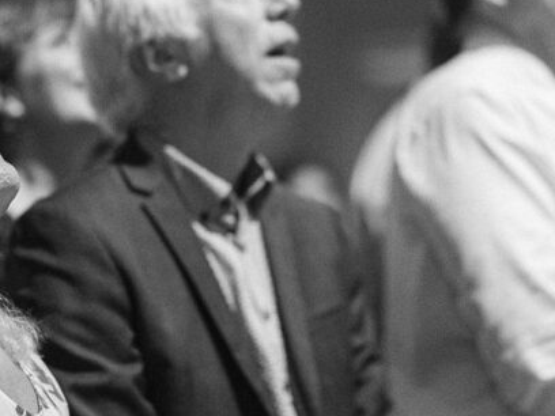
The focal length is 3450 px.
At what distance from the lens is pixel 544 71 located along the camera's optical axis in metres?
5.83

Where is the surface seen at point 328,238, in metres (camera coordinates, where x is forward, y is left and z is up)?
(5.27, -0.08, -0.05)

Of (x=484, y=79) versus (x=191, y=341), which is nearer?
(x=191, y=341)

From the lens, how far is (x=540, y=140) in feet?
18.0

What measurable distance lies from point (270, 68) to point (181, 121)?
0.16 meters

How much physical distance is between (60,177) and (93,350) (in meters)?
2.62

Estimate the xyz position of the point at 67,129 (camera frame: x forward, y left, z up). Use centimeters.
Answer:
(709, 43, 16)

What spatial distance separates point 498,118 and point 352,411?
644 mm

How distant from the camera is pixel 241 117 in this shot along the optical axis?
515cm

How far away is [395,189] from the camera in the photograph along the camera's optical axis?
5.79m

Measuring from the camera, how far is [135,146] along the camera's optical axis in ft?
16.8

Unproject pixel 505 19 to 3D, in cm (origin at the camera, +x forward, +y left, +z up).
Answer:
(618, -41, 34)

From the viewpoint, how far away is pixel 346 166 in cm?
1169

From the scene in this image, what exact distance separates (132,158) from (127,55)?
182 millimetres

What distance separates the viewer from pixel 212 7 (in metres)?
5.19

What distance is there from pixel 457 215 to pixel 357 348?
0.30 metres

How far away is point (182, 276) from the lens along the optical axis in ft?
15.8

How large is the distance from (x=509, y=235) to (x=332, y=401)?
48 centimetres

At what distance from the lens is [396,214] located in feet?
19.0
